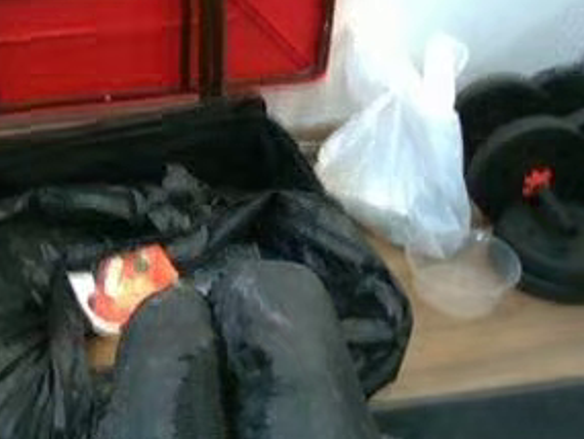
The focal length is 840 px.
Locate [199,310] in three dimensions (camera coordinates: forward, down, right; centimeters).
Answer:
(8.8, 0.9, -1.0)

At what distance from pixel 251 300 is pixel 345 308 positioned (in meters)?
0.95

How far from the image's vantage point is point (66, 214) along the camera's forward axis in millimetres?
1063

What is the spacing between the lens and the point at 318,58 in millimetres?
1480

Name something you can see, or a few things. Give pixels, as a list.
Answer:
- clear plastic bag (400, 150)

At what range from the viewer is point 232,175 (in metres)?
1.20

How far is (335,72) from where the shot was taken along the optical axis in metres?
1.58

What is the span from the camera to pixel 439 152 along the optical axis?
1.41 meters

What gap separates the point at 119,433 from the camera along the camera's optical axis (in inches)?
2.80

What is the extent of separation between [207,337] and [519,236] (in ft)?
4.54

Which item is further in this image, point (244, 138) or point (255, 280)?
point (244, 138)

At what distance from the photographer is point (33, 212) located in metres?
1.04

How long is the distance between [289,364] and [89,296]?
3.235 ft

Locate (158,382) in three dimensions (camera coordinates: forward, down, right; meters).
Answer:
(0.075, 0.015, -0.012)

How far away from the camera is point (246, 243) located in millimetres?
1129

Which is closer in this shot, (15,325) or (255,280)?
(255,280)

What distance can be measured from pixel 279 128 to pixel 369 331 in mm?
339
